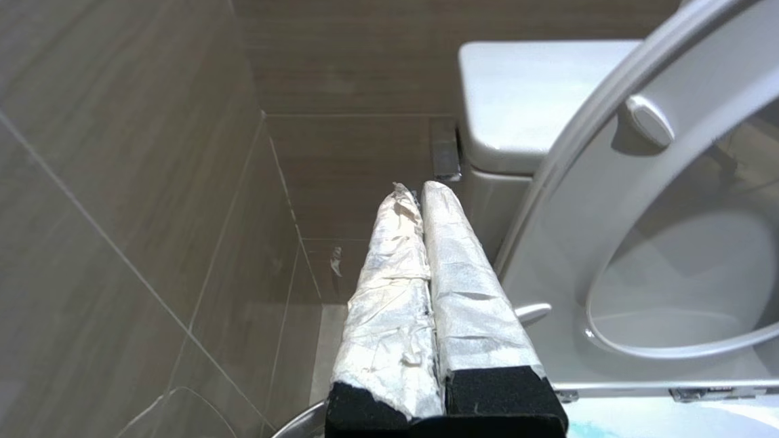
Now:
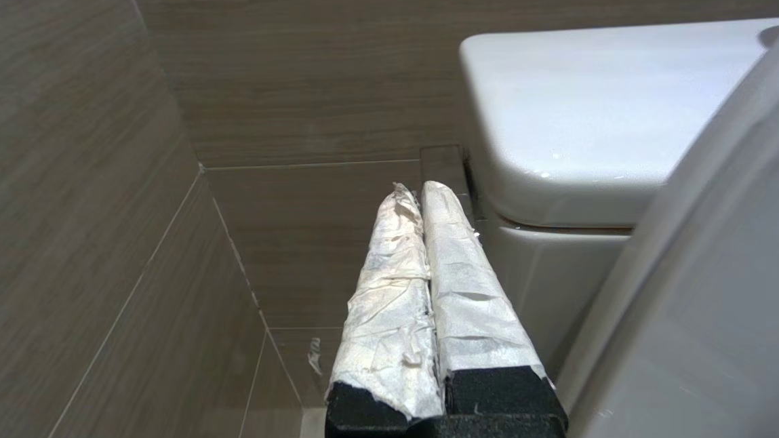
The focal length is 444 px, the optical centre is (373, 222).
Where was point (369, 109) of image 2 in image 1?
[392, 76]
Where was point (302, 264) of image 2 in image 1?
[332, 189]
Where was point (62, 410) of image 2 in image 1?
[199, 274]
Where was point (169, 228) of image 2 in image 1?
[241, 159]
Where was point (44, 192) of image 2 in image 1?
[186, 137]
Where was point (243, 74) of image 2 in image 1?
[301, 48]
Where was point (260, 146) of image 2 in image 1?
[308, 100]
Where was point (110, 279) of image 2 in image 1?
[214, 194]
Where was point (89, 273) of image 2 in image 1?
[205, 190]
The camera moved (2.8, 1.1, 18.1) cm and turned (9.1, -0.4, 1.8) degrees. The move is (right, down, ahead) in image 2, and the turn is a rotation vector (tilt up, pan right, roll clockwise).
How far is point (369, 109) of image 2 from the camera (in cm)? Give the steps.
Match in image 1: (392, 76)
Lens distortion: small
Without the rotation = (392, 76) rotated by (-9.1, 0.4, -1.8) degrees = (391, 150)
Disparity in y = 150 - 109 = 41 px
Pixels from centre = 150 - 222 = -72 px
Depth = (focal length * move down - pixels from centre * move ahead) / disparity = (444 * 1.1 - (-72) * 18.1) / 41 = (488.4 - (-1303.2)) / 41 = 1791.6 / 41 = 43.7 cm
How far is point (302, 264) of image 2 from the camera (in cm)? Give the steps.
Match in image 1: (332, 189)
Lens distortion: small
Without the rotation = (332, 189) rotated by (-9.1, 0.4, -1.8) degrees = (335, 261)
Disparity in x = 335 - 302 = 33 px
Pixels from centre = 335 - 373 = -38 px
Depth = (focal length * move right - pixels from centre * move ahead) / disparity = (444 * 2.8 - (-38) * 18.1) / 33 = (1243.2 - (-687.8)) / 33 = 1931 / 33 = 58.5 cm
